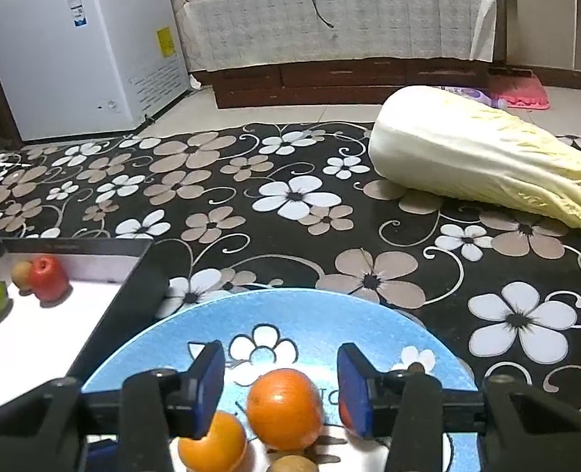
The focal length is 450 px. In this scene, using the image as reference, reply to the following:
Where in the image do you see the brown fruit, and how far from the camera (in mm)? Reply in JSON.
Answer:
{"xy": [292, 466], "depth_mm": 176}

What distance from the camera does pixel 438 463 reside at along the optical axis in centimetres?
6.0

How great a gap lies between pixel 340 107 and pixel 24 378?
1.661 metres

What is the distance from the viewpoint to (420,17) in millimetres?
1467

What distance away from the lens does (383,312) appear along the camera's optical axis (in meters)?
0.232

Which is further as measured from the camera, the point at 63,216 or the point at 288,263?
the point at 63,216

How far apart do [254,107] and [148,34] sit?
619 millimetres

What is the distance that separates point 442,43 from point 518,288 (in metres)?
1.498

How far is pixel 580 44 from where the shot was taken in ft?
5.339

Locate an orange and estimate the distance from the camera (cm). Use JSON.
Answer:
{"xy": [282, 408], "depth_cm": 19.1}

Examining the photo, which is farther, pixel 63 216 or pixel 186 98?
pixel 186 98

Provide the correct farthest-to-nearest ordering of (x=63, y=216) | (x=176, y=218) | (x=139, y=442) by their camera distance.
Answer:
(x=63, y=216) > (x=176, y=218) > (x=139, y=442)

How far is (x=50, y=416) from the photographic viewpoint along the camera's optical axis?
0.070 m

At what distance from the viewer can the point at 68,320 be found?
30.9cm

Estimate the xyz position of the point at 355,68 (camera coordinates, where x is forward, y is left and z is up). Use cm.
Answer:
(166.6, -25.1, 64.9)

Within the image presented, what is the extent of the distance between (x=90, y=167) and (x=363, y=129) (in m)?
0.344

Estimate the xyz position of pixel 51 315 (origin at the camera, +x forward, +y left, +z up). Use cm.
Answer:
(31.6, 18.6, -6.2)

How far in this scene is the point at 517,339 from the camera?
0.793ft

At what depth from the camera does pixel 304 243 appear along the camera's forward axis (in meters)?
0.347

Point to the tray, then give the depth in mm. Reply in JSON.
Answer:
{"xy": [126, 307], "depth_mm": 271}
